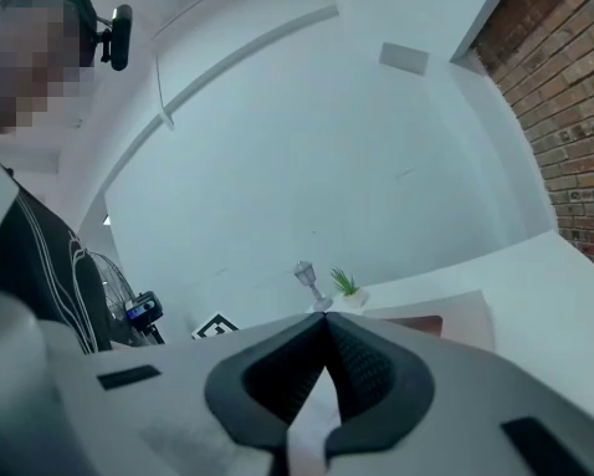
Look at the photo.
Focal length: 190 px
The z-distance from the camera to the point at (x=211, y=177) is 92 cm.
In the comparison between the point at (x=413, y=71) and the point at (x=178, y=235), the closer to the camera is the point at (x=413, y=71).
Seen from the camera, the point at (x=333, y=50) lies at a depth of 66 cm.
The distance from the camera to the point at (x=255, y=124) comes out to 82 cm.
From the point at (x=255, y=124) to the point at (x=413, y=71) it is 82 cm.
